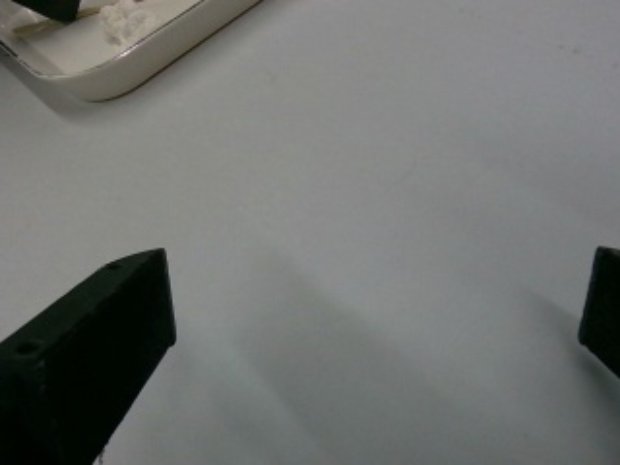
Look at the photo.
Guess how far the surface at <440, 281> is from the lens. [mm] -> Estimated at 111 mm.
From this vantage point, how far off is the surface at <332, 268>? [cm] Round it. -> 12 cm.
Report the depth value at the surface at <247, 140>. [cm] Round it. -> 16 cm from the camera.
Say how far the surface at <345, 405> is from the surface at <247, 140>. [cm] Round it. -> About 10 cm.
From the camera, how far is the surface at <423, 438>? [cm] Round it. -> The surface at <423, 438> sits about 9 cm away.
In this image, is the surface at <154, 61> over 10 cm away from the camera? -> yes
